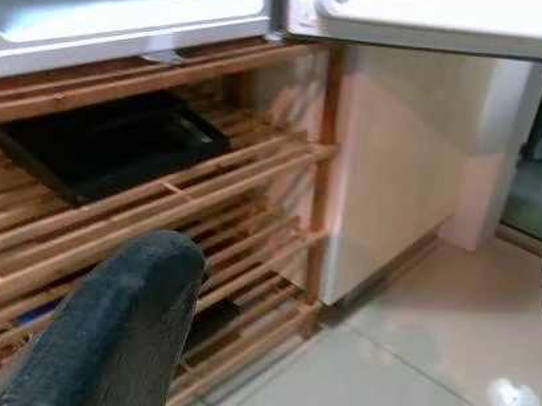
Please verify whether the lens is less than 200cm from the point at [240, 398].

Yep.

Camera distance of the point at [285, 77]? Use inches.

It's roughly 35.0in from the lens.

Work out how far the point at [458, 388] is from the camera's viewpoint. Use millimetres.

The camera is 985mm from the point at [458, 388].

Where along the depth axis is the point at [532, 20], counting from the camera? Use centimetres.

I'd estimate 65.6cm.

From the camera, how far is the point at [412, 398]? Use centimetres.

Maybe 96.5cm.

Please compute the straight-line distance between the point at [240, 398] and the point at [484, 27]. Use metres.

~0.730m

